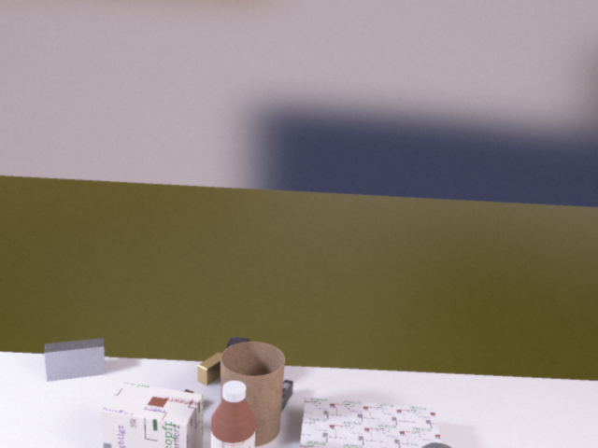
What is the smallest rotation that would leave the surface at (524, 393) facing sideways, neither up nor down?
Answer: Approximately 90°
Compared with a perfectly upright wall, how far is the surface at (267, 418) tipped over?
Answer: Approximately 1°
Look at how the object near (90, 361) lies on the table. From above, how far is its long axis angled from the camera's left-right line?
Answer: Approximately 18°
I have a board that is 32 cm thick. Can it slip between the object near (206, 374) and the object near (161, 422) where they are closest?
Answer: No
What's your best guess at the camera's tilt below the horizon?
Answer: Approximately 19°
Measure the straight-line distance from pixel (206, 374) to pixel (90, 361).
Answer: Approximately 21 cm
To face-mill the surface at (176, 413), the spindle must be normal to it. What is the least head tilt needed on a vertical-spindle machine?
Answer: Approximately 0°
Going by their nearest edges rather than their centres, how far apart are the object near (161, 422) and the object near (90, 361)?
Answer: Approximately 17 cm
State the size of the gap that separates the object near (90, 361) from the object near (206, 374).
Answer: Approximately 17 cm
